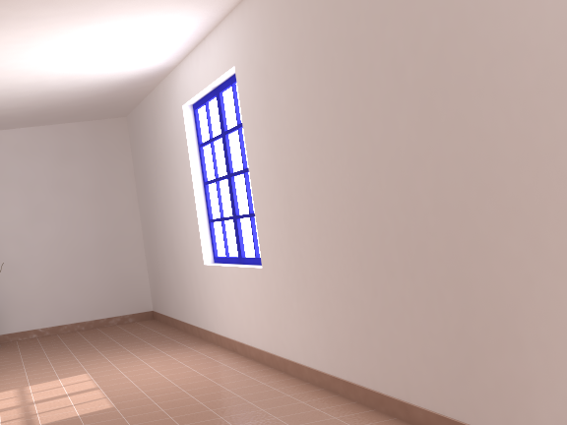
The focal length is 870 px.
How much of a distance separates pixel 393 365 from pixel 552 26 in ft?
6.54

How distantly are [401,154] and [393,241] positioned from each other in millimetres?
434

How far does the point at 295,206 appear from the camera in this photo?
533cm

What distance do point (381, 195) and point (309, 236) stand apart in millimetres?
1047

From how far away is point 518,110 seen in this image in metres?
3.11

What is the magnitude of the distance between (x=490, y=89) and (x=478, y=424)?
1.36 metres

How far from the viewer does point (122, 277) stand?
1048 centimetres

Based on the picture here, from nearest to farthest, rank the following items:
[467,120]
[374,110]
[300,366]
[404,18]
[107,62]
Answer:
[467,120]
[404,18]
[374,110]
[300,366]
[107,62]

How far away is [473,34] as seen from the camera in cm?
330

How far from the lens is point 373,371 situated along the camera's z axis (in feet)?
14.9

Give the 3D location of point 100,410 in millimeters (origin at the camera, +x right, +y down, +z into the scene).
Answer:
(-1140, 1242, 5366)

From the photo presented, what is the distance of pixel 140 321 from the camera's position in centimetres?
1049

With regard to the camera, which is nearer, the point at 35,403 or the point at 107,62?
the point at 35,403

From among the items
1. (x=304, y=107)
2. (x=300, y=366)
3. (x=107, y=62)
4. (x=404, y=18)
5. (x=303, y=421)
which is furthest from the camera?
(x=107, y=62)

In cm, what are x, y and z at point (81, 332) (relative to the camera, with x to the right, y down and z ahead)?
(-238, 141, 1010)

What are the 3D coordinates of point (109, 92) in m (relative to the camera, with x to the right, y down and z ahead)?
(-1.74, -1.20, 8.63)

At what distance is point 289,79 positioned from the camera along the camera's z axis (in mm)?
5144

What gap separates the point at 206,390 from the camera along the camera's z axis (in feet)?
18.5

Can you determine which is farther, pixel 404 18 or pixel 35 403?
pixel 35 403

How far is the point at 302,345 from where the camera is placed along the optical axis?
5.54 meters

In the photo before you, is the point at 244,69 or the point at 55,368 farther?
the point at 55,368

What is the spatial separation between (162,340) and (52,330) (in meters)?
2.39

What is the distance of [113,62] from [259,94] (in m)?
1.96
